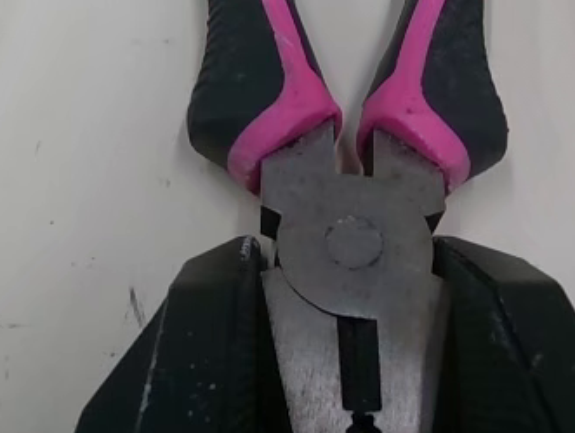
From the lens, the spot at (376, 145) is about 10 centimetres away.
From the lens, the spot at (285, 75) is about 10 centimetres away.
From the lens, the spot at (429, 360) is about 8 centimetres away.
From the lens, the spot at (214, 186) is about 11 centimetres away.
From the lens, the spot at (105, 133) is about 12 centimetres away.
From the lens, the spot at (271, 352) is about 8 centimetres away.
